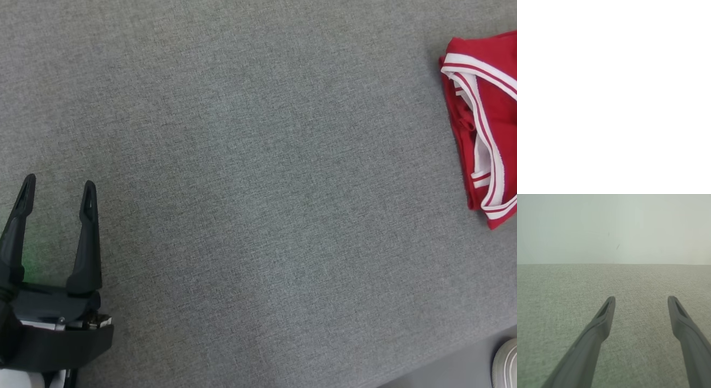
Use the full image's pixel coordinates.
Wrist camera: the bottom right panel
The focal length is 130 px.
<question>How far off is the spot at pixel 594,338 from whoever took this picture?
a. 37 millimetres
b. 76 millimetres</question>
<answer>b</answer>
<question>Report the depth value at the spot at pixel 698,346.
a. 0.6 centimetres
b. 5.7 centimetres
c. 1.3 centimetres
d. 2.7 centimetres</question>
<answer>b</answer>
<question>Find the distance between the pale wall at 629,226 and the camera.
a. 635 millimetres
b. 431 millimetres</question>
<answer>b</answer>
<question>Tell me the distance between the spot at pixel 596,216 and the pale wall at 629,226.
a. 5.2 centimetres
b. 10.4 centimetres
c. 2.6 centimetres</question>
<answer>b</answer>
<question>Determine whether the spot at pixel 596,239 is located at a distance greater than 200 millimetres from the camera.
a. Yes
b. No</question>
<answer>a</answer>
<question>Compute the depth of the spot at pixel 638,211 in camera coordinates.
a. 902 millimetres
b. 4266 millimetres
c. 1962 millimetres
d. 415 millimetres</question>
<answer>d</answer>
